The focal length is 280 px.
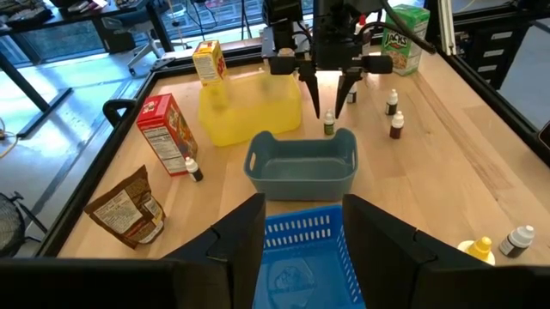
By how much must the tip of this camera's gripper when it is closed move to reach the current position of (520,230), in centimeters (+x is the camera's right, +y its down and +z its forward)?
(24.4, 5.8, 17.8)

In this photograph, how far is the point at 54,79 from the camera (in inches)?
127.57

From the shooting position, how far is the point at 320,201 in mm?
400

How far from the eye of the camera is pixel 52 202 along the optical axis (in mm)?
1795

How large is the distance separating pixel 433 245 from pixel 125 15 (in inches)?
122.03

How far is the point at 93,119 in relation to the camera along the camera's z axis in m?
2.474

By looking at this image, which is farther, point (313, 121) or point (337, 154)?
point (313, 121)

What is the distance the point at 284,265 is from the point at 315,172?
0.508 feet

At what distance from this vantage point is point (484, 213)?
350 mm

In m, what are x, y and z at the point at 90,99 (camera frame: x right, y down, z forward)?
(-1.865, -0.573, 2.747)

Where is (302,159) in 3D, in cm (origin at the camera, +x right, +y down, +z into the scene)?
(4.2, 0.3, 46.0)

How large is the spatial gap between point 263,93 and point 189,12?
3.258 m

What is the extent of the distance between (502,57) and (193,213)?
859 millimetres

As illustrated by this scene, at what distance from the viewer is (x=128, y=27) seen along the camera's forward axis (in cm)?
258.7

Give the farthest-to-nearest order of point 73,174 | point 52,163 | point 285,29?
point 52,163
point 73,174
point 285,29

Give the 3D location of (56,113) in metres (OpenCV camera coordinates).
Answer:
(-2.136, -0.421, 2.652)

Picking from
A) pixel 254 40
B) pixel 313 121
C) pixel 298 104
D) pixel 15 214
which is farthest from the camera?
pixel 15 214

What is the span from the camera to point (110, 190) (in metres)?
0.317

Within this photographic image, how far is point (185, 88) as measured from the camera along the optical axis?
27.75 inches

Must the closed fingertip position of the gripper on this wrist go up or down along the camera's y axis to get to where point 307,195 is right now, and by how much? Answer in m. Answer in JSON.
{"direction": "down", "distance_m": 0.034}

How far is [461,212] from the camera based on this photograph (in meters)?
0.355

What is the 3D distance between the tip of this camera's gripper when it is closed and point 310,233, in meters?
0.247

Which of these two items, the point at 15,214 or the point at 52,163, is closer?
the point at 15,214

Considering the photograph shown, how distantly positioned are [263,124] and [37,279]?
0.475 metres

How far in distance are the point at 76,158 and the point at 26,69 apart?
2532mm

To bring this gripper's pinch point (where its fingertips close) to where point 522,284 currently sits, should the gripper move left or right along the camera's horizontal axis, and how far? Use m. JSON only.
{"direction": "right", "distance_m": 0.022}

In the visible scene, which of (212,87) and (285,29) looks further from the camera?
(285,29)
